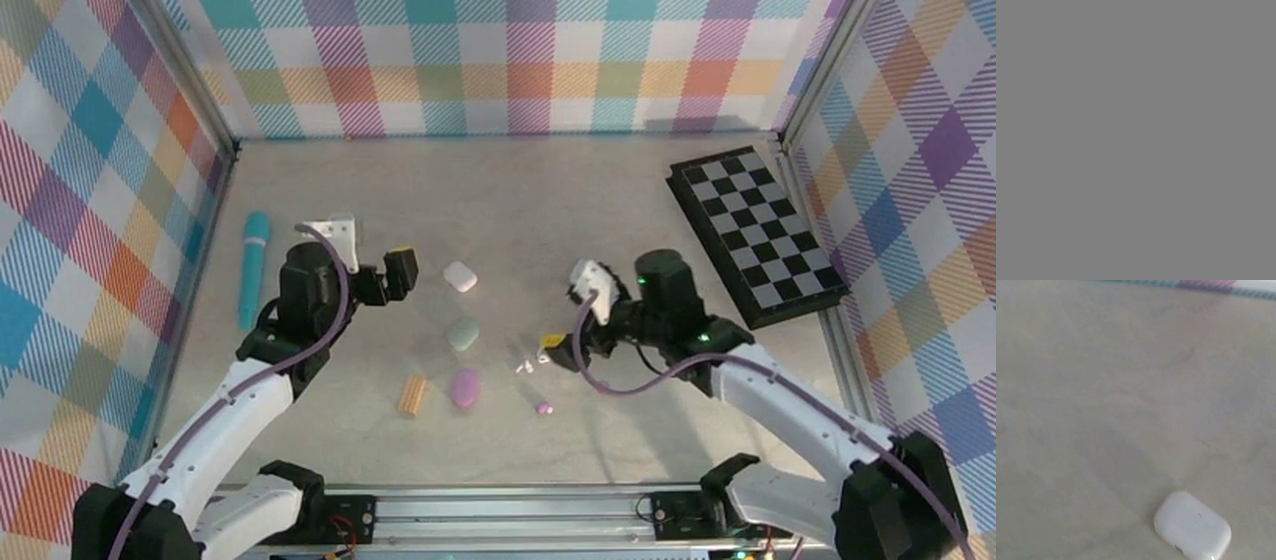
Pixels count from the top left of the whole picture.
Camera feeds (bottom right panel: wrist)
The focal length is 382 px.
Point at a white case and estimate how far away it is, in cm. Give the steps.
Position in the image: (1193, 527)
Edges: (1161, 504), (1224, 552)
Apparent span = √((1224 - 1161)² + (552 - 504)²) = 79 px
True span ≈ 6.1 cm
Depth = focal length × true span / apparent span = 382 × 6.1 / 79 = 29.5 cm
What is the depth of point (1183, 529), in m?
0.29
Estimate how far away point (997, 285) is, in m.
0.45
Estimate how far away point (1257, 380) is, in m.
0.45
